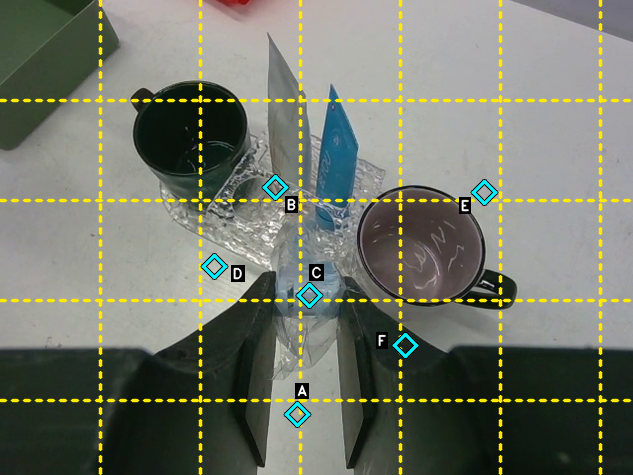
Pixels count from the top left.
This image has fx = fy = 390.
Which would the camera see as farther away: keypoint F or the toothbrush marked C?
the toothbrush marked C
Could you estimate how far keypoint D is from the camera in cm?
35.5 cm
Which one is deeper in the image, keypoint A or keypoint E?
keypoint E
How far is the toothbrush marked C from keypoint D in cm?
23.9 cm
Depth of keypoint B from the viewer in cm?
29.9 cm
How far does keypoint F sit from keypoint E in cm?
34.4 cm
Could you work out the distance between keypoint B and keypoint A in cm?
18.1 cm
